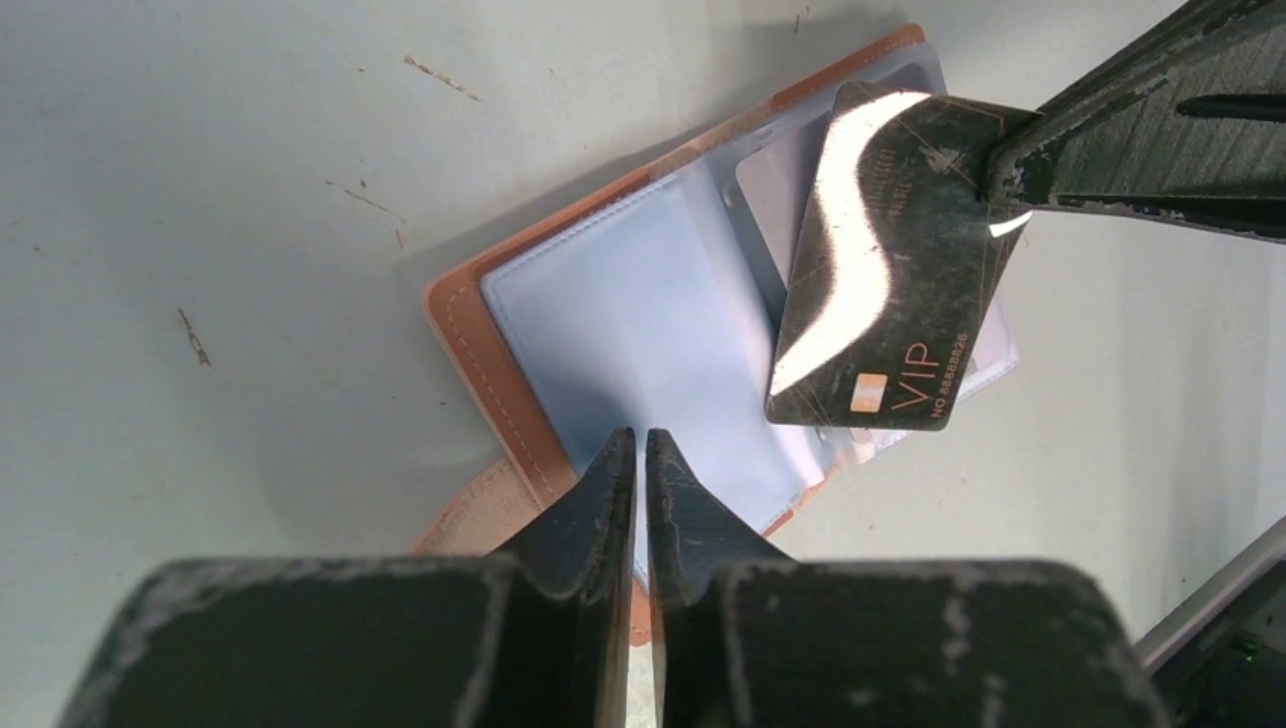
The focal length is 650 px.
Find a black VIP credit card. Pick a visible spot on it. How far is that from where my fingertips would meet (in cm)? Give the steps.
Where the fingertips would meet: pixel (639, 444), depth ≈ 14.9 cm
Black VIP credit card: pixel (904, 249), depth ≈ 15.5 cm
Forward = object depth - fingertip depth = 15.5 - 14.9 = 0.6 cm
Right of the fingertips ≈ 6.3 cm
Down from the fingertips ≈ -4.6 cm
Distance = √(forward² + right² + down²) = √(0.6² + 6.3² + (-4.6)²) = 7.8 cm
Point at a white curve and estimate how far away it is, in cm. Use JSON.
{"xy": [854, 302], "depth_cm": 16.0}
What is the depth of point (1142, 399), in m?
0.28
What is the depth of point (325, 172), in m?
0.12
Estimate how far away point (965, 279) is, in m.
0.16
